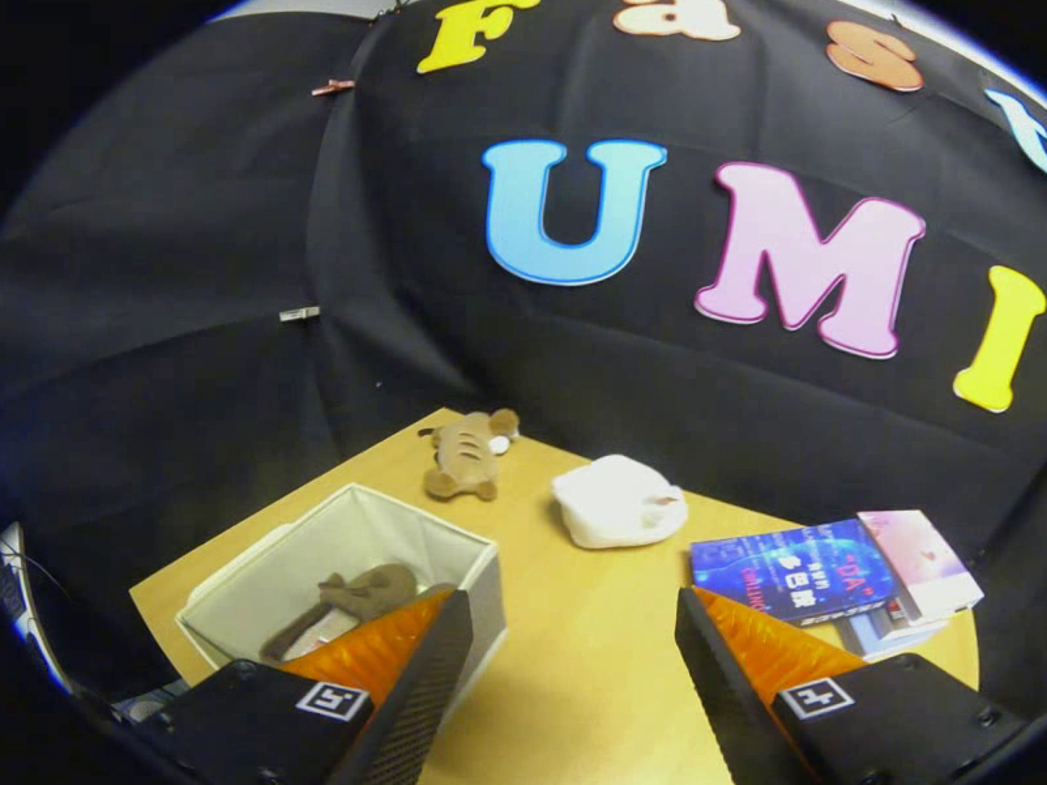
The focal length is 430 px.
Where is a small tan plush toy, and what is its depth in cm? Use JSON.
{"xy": [462, 473], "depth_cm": 65.6}
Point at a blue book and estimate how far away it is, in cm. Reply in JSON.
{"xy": [811, 575], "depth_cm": 46.4}
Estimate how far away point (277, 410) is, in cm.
88.6
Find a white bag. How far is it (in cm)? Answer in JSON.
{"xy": [619, 499], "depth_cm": 55.6}
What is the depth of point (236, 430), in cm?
78.4
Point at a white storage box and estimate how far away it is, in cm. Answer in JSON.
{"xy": [358, 532], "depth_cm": 43.6}
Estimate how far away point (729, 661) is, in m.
0.096
